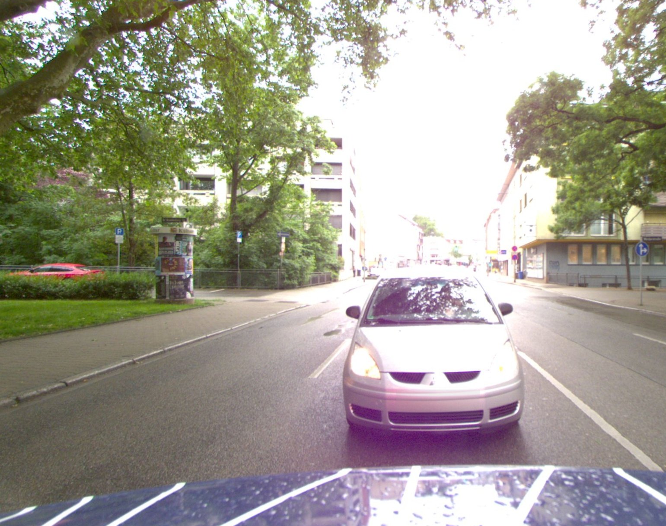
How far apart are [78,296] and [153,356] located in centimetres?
1260

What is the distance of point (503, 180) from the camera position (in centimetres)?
6096

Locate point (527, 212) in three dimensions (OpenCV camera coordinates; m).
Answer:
(19.36, -5.07, 35.72)

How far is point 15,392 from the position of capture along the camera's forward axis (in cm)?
632

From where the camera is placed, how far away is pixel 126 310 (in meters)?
14.3

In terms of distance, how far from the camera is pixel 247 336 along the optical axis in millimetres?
10439

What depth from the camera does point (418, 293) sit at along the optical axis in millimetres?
4659

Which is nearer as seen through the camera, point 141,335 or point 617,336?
point 617,336

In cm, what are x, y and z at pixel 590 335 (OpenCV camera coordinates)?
(615, 174, 827)

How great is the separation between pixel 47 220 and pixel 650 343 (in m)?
33.6

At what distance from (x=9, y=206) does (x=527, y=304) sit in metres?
32.1

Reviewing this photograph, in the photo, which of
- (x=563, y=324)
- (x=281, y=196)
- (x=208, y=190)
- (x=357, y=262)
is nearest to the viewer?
(x=563, y=324)

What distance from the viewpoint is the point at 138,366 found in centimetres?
760

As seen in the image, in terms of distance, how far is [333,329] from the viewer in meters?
10.7

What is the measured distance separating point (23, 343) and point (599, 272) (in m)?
36.0

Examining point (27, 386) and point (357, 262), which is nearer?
point (27, 386)

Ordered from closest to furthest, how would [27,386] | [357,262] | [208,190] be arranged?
[27,386], [208,190], [357,262]

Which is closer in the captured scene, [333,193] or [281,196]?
[281,196]

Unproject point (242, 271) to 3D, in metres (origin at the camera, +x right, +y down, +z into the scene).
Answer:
(-5.84, 0.61, 29.42)

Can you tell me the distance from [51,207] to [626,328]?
32952mm

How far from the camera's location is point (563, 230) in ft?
84.6

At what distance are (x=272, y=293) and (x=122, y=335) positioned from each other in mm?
13232

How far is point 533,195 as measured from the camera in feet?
109
